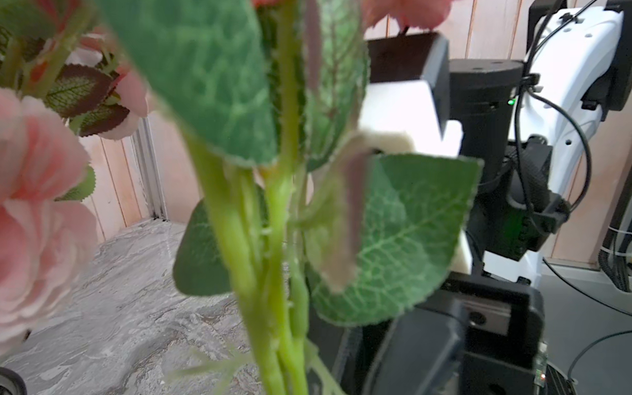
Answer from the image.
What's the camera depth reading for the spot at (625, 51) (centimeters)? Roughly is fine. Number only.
34

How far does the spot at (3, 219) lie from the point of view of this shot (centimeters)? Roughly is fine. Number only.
9

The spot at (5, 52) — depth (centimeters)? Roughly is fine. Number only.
11

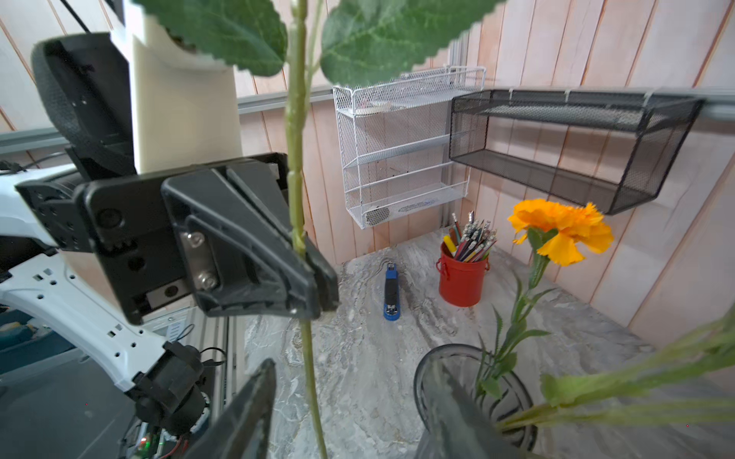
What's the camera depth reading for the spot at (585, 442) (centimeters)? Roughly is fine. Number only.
36

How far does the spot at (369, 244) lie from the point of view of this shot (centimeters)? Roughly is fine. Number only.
84

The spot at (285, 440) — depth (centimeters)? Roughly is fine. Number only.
40

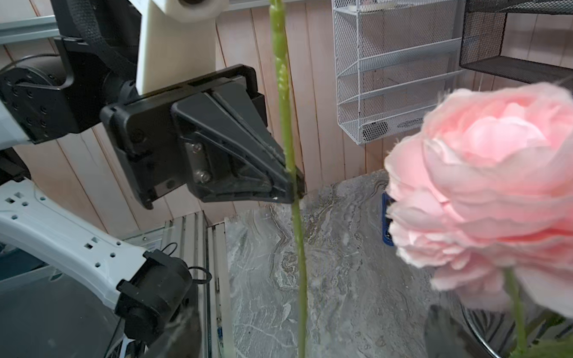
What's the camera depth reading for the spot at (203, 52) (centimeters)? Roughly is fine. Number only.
18

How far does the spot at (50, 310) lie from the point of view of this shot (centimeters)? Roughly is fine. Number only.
59

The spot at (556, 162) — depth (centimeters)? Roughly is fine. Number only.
7

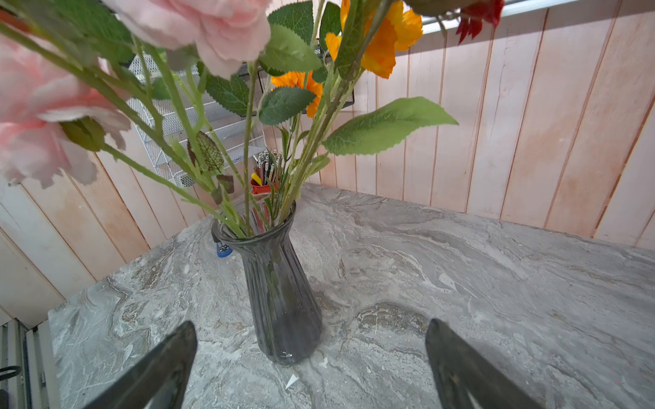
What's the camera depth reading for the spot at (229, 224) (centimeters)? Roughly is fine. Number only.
24

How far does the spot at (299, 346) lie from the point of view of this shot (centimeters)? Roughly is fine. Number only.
32

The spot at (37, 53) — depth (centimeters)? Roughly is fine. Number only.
10

